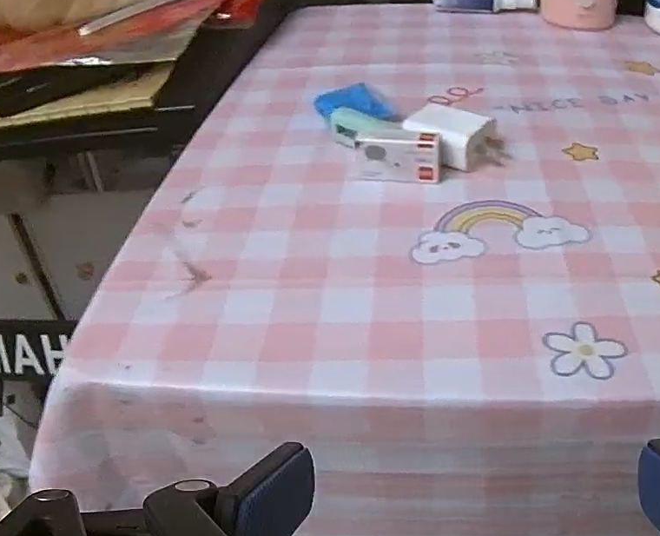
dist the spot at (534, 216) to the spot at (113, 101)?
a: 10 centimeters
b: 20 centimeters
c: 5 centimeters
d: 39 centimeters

d

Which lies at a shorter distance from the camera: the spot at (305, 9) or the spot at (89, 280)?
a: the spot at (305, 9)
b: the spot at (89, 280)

a

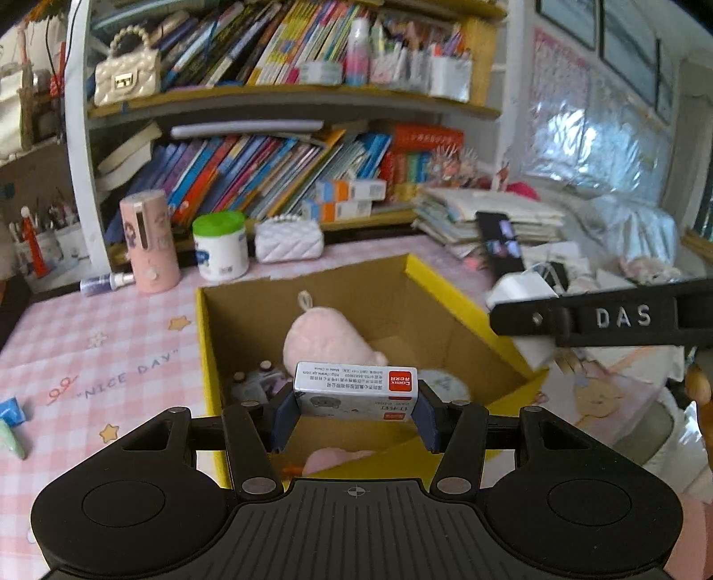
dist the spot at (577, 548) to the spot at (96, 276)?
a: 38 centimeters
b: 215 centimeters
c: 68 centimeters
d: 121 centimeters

c

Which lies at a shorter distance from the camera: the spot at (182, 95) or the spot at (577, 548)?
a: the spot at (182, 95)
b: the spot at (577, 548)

b

